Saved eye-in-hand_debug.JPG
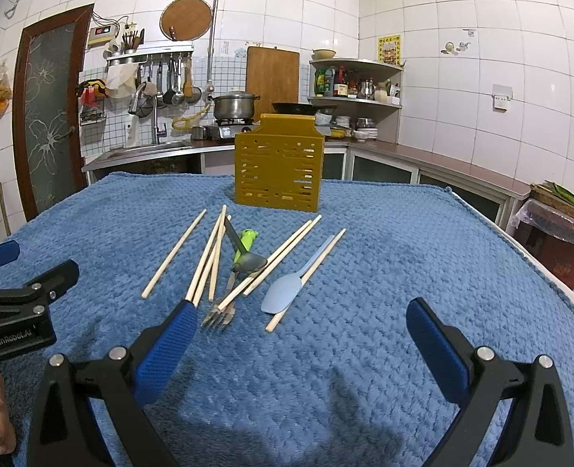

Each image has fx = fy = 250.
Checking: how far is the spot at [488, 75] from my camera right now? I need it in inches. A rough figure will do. 38
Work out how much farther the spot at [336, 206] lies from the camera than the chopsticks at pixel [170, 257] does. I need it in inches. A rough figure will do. 7
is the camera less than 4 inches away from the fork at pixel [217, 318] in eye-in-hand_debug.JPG no
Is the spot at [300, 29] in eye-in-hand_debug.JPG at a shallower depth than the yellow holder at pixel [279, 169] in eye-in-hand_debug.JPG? no
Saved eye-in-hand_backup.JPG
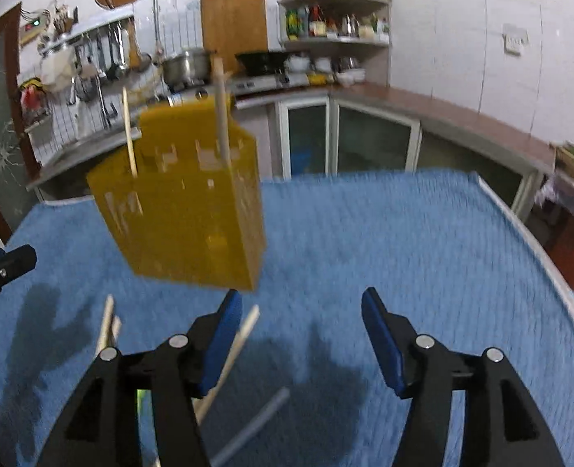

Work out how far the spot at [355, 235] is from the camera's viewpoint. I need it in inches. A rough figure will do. 11
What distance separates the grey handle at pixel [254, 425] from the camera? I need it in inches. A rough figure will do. 6
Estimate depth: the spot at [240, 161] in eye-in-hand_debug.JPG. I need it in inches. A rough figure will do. 17
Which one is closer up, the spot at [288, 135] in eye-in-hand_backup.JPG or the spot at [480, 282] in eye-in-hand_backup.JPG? spot at [480, 282] in eye-in-hand_backup.JPG
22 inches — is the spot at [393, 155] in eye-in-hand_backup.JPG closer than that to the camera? no
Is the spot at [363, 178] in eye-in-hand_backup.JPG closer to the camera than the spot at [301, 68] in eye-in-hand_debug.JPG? yes
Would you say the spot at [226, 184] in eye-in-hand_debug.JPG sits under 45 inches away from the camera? yes
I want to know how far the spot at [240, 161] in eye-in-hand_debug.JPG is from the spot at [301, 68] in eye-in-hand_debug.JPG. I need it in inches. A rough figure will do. 69
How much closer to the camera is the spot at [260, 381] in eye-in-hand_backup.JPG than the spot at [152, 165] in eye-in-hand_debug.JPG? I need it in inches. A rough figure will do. 37
